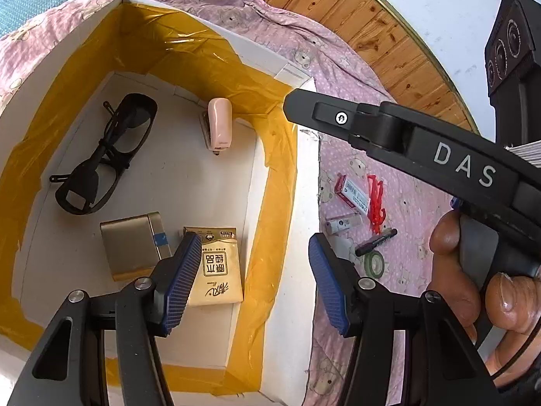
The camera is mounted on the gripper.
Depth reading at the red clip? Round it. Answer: 0.37 m
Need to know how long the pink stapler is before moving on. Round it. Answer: 0.07 m
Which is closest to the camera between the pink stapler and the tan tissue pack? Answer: The tan tissue pack
